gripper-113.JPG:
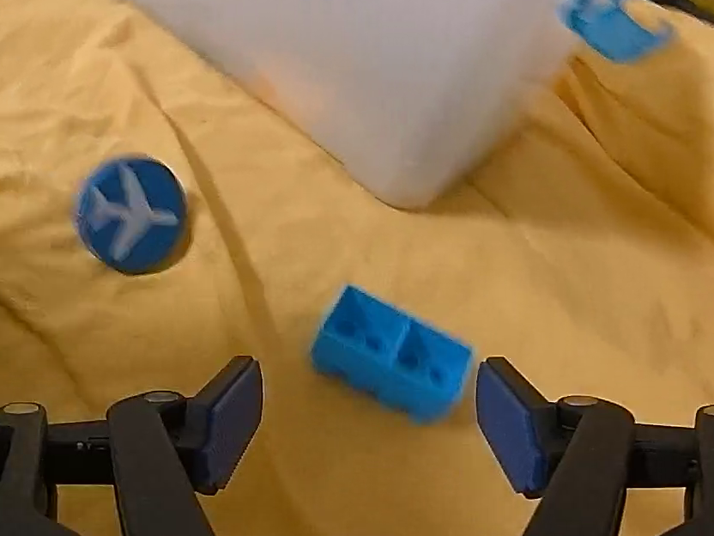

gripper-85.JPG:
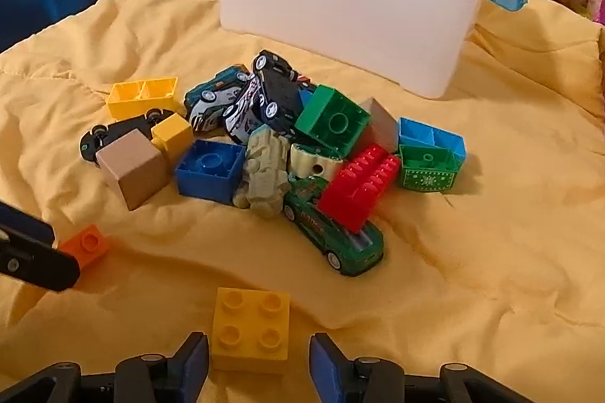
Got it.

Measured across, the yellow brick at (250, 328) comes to 3.1 cm.
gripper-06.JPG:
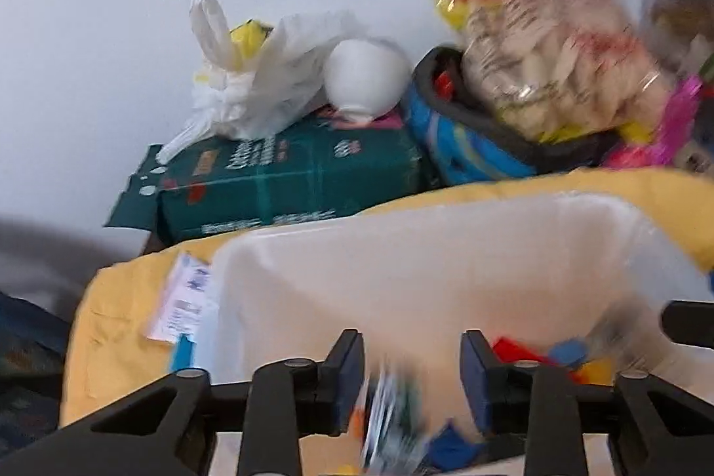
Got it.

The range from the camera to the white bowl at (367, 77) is 49.0 cm.
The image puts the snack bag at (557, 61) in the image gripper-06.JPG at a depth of 45.6 cm.
